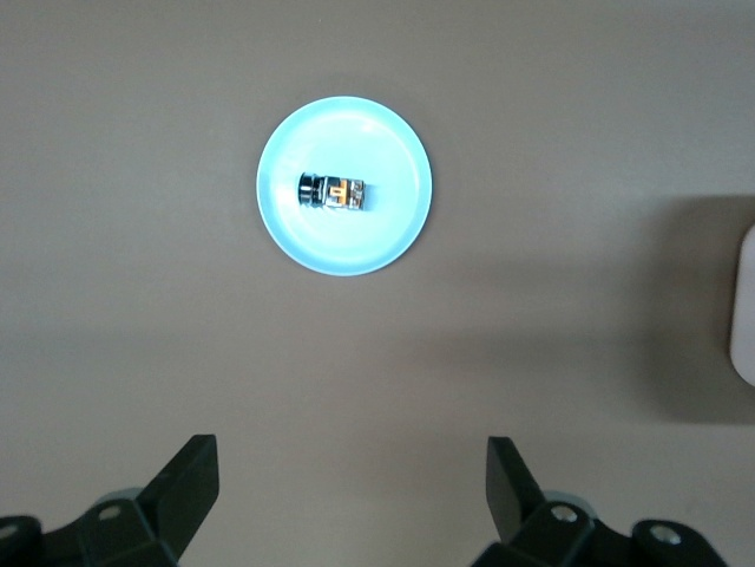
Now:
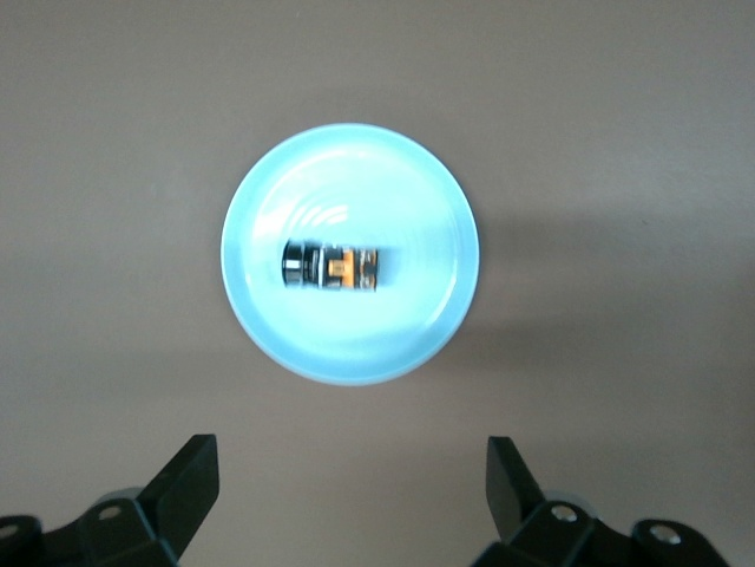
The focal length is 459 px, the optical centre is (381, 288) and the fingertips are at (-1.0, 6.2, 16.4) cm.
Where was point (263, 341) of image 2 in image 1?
[282, 243]
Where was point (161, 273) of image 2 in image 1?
[212, 193]
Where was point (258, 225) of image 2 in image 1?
[283, 163]
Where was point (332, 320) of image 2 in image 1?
[330, 231]
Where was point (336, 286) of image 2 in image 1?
[334, 204]
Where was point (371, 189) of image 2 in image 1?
[362, 143]
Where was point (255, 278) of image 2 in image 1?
[278, 199]
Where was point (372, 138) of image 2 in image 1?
[365, 107]
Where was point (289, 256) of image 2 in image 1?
[303, 183]
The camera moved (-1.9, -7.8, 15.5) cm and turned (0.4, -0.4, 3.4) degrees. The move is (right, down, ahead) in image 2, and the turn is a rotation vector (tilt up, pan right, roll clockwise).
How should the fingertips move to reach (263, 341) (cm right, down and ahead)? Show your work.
In image 1: (282, 243)
Lens distortion: small
Without the rotation = (282, 243) rotated by (-0.4, 0.4, -3.4) degrees = (283, 252)
Parallax in y = 252 - 341 = -89 px
Pixels from centre = 252 - 288 = -36 px
Depth = (focal length × move down - pixels from centre × move ahead) / parallax = (459 × (-7.8) - (-36) × 15.5) / (-89) = (-3580.2 - (-558)) / (-89) = -3022.2 / (-89) = 34.0 cm
Right of the camera = (x - centre x) × depth / focal length = (263 - 381) × 34.0 / 459 = -8.7 cm
Down from the camera = (y - centre y) × depth / focal length = (341 - 288) × 34.0 / 459 = 3.9 cm
From the fingertips = (right, down, depth) - fingertips = (-8.7, 3.9, 34.0) - (-1.0, 6.2, 16.4) = (-7.7, -2.3, 17.6) cm
Would the fingertips close on that exact spot? no
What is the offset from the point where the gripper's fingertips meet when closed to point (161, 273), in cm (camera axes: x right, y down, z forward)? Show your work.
In image 1: (212, 193)
Lens distortion: small
Without the rotation = (212, 193) rotated by (-0.4, 0.4, -3.4) degrees = (211, 207)
Parallax in y = 207 - 273 = -66 px
Pixels from centre = 207 - 288 = -81 px
Depth = (focal length × move down - pixels from centre × move ahead) / parallax = (459 × (-7.8) - (-81) × 15.5) / (-66) = (-3580.2 - (-1255.5)) / (-66) = -2324.7 / (-66) = 35.2 cm
Right of the camera = (x - centre x) × depth / focal length = (161 - 381) × 35.2 / 459 = -16.9 cm
Down from the camera = (y - centre y) × depth / focal length = (273 - 288) × 35.2 / 459 = -1.2 cm
From the fingertips = (right, down, depth) - fingertips = (-16.9, -1.2, 35.2) - (-1.0, 6.2, 16.4) = (-15.9, -7.4, 18.8) cm
Would the fingertips close on that exact spot? no
